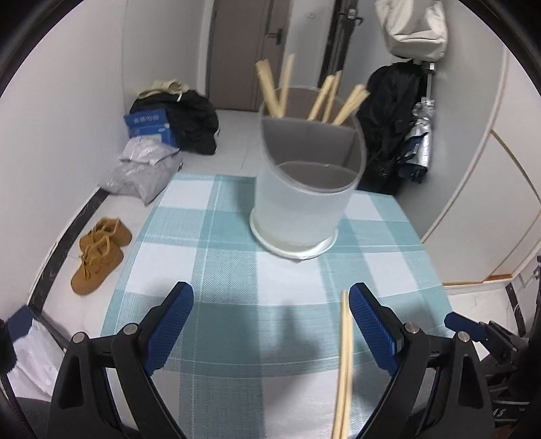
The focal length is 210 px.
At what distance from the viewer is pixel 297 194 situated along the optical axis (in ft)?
0.591

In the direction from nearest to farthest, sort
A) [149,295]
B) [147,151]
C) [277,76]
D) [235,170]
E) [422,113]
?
[149,295] → [422,113] → [147,151] → [235,170] → [277,76]

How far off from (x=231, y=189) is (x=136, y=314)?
0.235 metres

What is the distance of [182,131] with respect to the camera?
3.451ft

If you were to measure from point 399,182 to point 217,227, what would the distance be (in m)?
0.498

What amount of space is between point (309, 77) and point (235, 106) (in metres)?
0.954

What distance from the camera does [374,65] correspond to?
23.95 inches

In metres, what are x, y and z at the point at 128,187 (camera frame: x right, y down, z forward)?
(-0.705, -0.211, 0.855)

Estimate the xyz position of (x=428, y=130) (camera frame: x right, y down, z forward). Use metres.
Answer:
(0.380, -0.240, 0.349)

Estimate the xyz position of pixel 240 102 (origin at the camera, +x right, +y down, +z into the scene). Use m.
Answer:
(-0.353, -1.531, 2.146)

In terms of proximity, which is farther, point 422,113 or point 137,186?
point 137,186

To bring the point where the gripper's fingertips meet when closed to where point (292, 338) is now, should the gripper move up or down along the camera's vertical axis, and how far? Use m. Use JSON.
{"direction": "down", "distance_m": 0.069}

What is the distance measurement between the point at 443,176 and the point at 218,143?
1.448m

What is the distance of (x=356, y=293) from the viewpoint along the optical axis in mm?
99

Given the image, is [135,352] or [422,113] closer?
[135,352]

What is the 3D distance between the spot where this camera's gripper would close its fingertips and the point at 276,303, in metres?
0.085

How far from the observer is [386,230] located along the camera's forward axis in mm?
314

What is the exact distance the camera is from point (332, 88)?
7.67 inches

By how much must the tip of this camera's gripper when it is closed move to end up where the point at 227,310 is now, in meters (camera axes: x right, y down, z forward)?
(-0.041, 0.044, 0.062)

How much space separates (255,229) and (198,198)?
0.115 m

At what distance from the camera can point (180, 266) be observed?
218 mm

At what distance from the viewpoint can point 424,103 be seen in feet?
1.096

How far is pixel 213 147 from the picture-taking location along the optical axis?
125.5 cm

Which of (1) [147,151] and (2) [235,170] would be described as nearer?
(1) [147,151]

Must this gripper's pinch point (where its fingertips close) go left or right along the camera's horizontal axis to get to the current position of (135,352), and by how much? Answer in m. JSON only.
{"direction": "left", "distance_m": 0.047}

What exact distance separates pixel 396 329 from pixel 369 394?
0.480 feet

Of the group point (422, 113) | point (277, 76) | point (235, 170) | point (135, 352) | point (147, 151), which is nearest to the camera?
point (135, 352)
